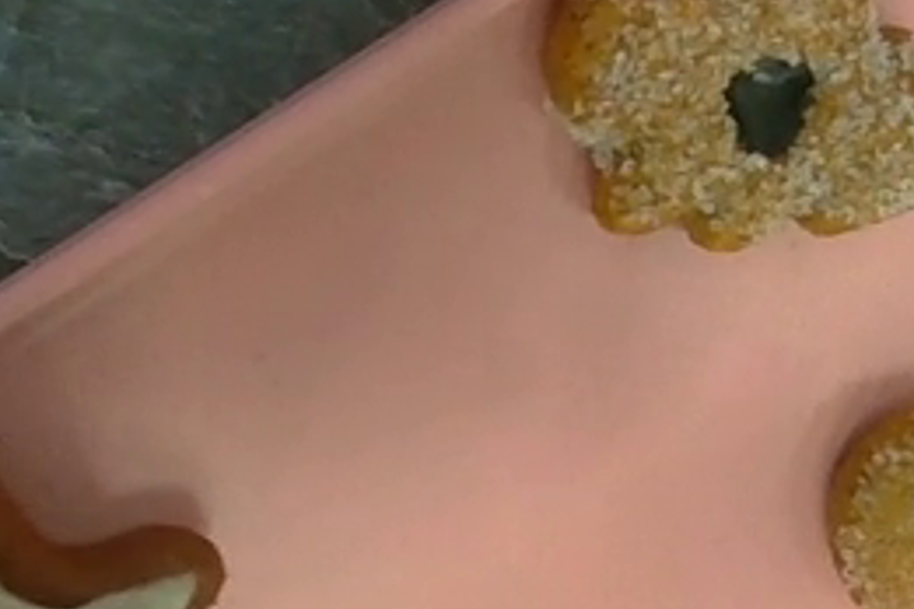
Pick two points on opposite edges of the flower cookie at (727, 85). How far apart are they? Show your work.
Real size ~ 3.6 cm
Opposite edges: (582, 146), (876, 23)
Size in the image = sqrt((876 - 582)**2 + (146 - 23)**2) = 319 px
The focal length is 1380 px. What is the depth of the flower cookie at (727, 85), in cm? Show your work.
Depth = focal length * real size / size in the image = 1380 * 3.6 / 319 = 15.6 cm
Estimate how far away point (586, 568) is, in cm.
18.5
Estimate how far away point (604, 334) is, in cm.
17.0
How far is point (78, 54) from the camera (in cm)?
13.4
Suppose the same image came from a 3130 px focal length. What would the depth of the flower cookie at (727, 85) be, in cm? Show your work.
Depth = focal length * real size / size in the image = 3130 * 3.6 / 319 = 35.3 cm
